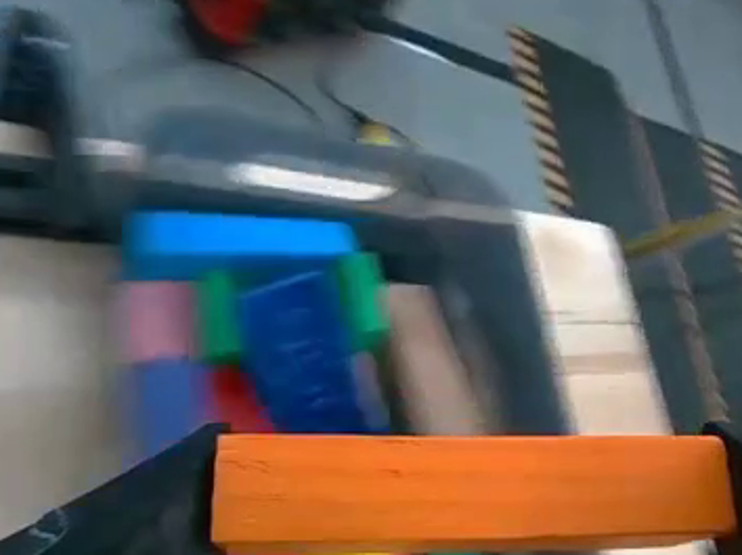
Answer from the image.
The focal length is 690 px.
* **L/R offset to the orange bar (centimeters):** left: 0.4
